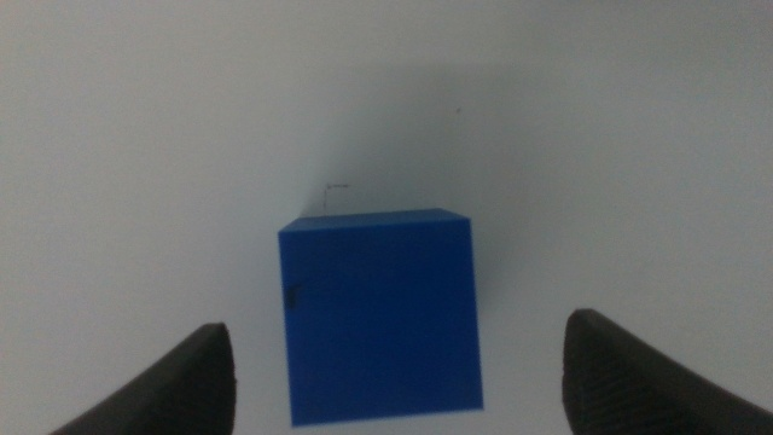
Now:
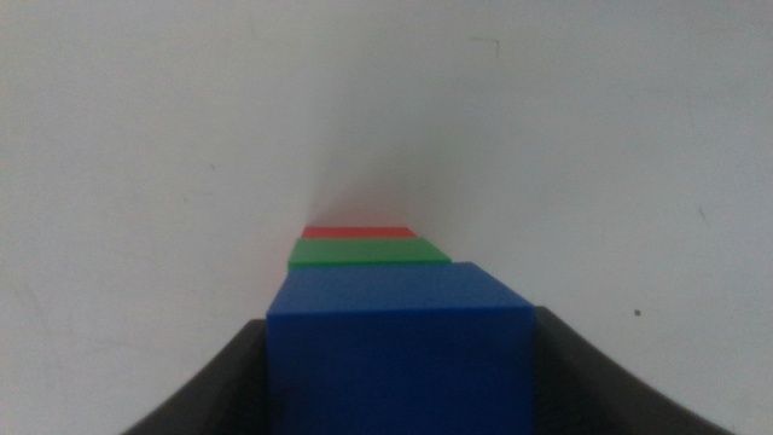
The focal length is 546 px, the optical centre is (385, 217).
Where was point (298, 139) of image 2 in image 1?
out of view
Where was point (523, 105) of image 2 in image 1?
out of view
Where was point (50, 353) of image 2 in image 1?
out of view
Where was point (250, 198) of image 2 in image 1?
out of view
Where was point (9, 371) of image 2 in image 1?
out of view
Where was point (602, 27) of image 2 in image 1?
out of view
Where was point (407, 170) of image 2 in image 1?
out of view
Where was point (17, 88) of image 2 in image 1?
out of view
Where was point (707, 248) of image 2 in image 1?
out of view
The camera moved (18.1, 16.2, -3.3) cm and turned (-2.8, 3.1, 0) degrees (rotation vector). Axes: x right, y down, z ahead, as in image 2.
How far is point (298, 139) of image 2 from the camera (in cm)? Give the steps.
In image 1: out of view, so can't triangulate
Depth ≈ 25.6 cm
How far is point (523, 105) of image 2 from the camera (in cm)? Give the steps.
In image 1: out of view, so can't triangulate
Depth ≈ 27.0 cm
